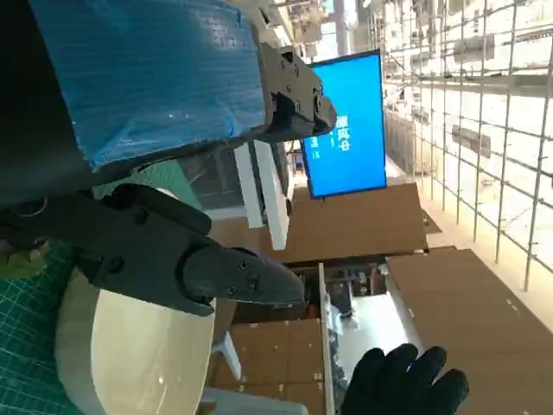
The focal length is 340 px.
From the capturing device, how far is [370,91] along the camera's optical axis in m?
1.330

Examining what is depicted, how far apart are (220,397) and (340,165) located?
0.998 m

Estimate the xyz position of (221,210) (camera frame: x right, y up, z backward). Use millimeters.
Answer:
(-271, -4, -1710)

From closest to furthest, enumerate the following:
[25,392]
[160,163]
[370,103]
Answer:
[25,392]
[160,163]
[370,103]

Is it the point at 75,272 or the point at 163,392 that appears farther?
the point at 163,392

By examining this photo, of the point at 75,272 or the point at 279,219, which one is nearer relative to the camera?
the point at 75,272

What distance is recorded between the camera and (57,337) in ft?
0.848

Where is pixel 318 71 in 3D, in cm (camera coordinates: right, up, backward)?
(17.1, 55.2, -134.7)

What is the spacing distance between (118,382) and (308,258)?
3.793m

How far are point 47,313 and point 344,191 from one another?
1.356 metres

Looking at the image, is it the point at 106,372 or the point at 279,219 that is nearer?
the point at 106,372

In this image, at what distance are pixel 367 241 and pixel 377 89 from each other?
2.837 m

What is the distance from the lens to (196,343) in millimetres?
427

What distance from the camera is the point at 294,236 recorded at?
164.91 inches

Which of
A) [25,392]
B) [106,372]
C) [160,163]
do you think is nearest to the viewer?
[25,392]

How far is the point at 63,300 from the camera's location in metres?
0.269

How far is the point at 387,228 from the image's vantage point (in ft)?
12.907

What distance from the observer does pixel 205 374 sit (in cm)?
40.8

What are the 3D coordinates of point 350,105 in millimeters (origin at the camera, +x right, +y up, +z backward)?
(304, 425, -1373)

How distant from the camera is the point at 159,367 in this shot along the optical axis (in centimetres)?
39.8

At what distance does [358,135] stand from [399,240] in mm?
2752

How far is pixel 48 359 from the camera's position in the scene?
25.6 cm

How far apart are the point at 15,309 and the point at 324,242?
154.53 inches
